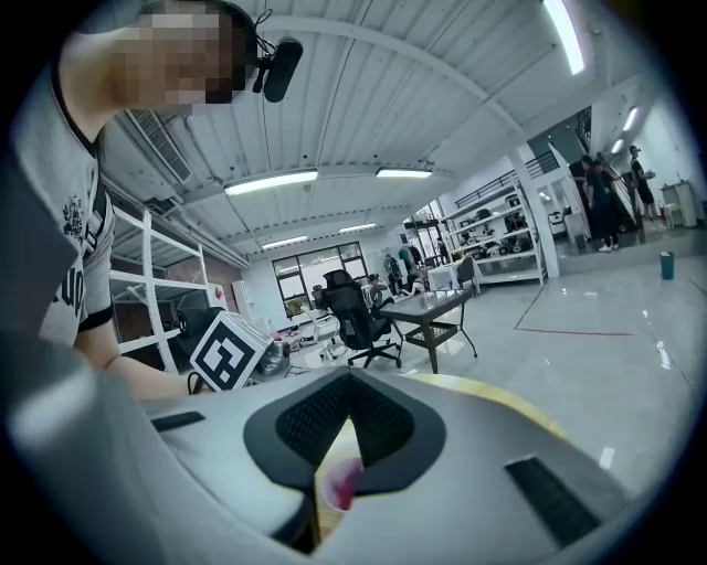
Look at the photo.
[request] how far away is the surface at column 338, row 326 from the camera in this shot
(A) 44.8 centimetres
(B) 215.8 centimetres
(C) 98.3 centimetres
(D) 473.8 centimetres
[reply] B
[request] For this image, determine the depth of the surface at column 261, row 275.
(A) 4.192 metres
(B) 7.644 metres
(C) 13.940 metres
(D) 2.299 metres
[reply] A
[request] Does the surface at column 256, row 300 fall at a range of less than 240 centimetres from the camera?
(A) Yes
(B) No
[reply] B
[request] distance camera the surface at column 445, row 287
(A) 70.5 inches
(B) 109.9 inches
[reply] B
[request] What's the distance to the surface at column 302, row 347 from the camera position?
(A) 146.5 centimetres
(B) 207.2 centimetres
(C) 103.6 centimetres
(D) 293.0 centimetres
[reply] D
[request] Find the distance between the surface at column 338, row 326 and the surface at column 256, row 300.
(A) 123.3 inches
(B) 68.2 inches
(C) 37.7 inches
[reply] A
